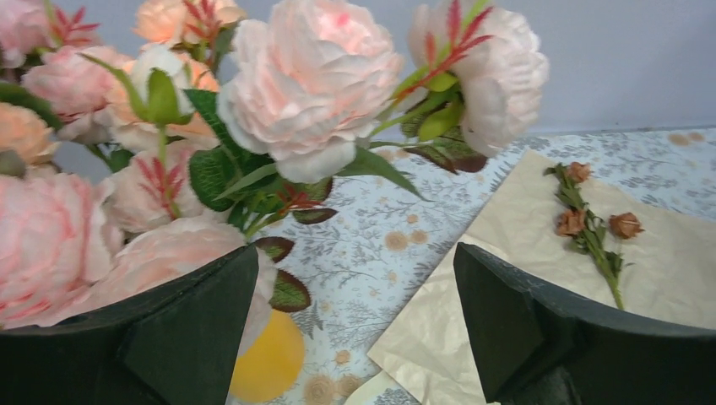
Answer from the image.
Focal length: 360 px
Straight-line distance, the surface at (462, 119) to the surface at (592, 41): 0.630 meters.
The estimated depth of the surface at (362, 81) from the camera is 0.125 meters.
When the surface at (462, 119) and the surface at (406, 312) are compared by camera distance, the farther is the surface at (406, 312).
